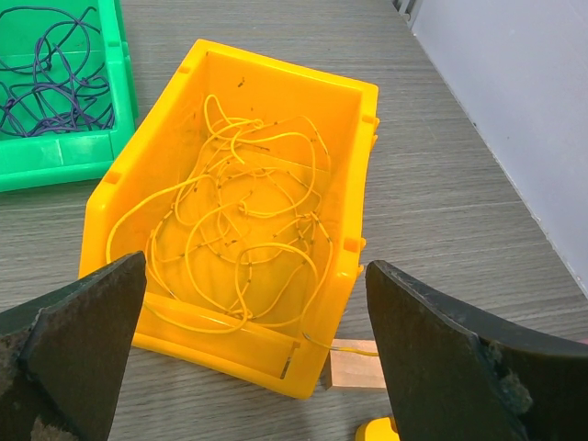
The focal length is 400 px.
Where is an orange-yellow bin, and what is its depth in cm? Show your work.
Location: (107, 220)
Endpoints: (110, 169), (361, 250)
Apparent size = √((361 − 110)² + (250 − 169)²) = 264 px
Actual size ≈ 12.1 cm
Depth = focal length × actual size ÷ apparent size = 400 × 12.1 ÷ 264 = 18.3 cm
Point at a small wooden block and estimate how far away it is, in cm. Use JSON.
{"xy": [356, 363], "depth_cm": 21.3}
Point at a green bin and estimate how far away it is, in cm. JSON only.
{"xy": [5, 165], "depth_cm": 22.9}
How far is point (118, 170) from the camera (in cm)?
18.5
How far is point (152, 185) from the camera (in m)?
0.217
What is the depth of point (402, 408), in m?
0.111
